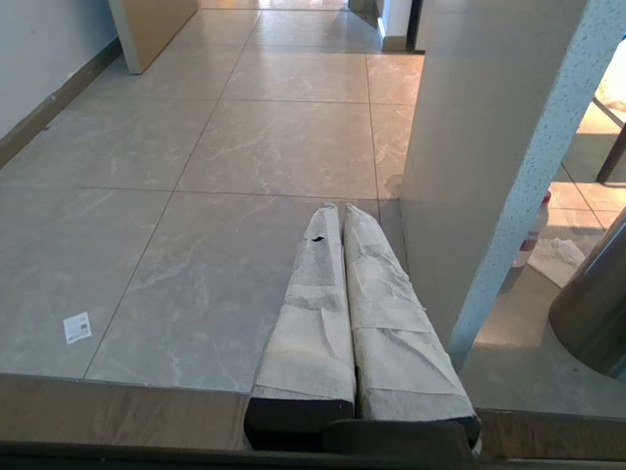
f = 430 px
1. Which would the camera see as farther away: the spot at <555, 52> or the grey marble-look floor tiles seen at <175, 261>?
The grey marble-look floor tiles seen at <175, 261>.
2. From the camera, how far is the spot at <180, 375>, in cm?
83.5 centimetres.
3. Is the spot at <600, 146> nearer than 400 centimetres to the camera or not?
Yes.
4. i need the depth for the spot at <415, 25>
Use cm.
201.8 centimetres.
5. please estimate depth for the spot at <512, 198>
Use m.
0.483 metres.
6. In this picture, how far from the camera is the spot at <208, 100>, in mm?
1715 millimetres.
